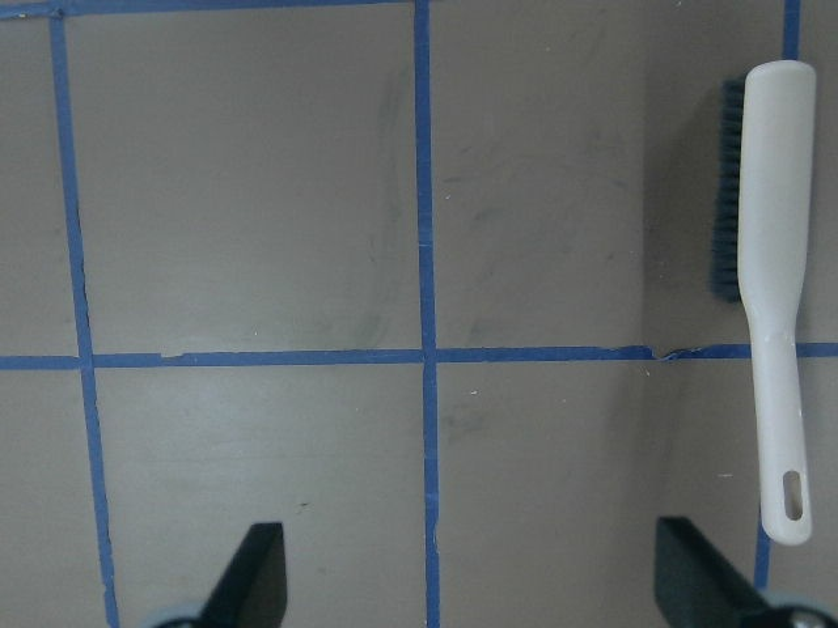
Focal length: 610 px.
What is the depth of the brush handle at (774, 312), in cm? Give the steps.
Physical span ≈ 27.1 cm
Endpoints: (773, 538), (777, 62)
Span in the image = √((777 − 773)² + (538 − 62)²) = 476 px
Depth = focal length × physical span / span in the image = 610 × 27.1 / 476 = 34.7 cm
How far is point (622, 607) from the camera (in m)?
0.45
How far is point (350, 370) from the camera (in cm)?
42.9
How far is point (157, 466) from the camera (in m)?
0.44
